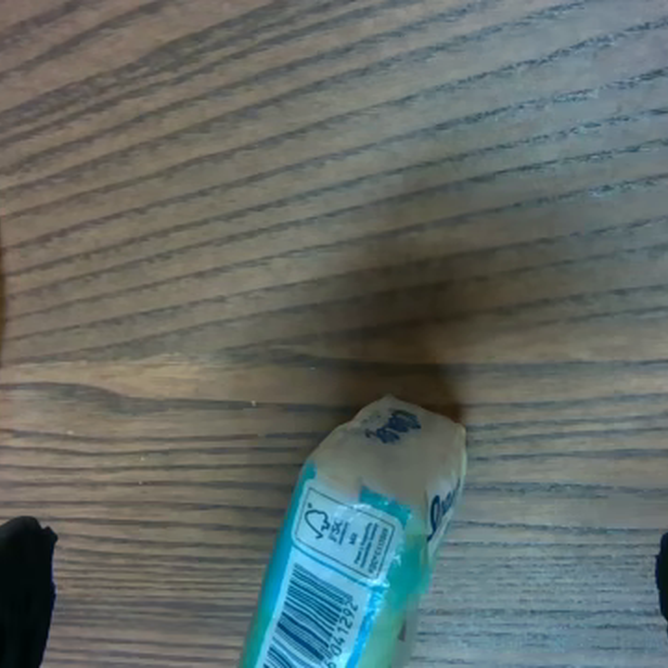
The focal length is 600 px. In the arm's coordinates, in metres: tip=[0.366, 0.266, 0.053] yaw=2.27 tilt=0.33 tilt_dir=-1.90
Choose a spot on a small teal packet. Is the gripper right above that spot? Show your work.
Small teal packet: pixel (379, 490)
Spot straight below the gripper: (375, 536)
Gap right in the image ≈ 0.001 m
Gap up in the image ≈ 0.007 m
Image right, in the arm's axes = (cos(yaw), sin(yaw)) = (cos(2.27), sin(2.27)) = (-0.644, 0.765)
Image up, in the arm's axes = (-sin(yaw), cos(yaw)) = (-0.765, -0.644)
Move = gap right · image right + gap up · image up = 0.001 · (-0.644, 0.765) + 0.007 · (-0.765, -0.644) = (-0.006, -0.004) m
New position = tip + move = (0.366, 0.266) + (-0.006, -0.004) = (0.360, 0.262) m
Length of the move = √((-0.006)² + (-0.004)²) = 0.007 m
Lined up (within 0.02 m)? 0.007 < 0.02, so yes
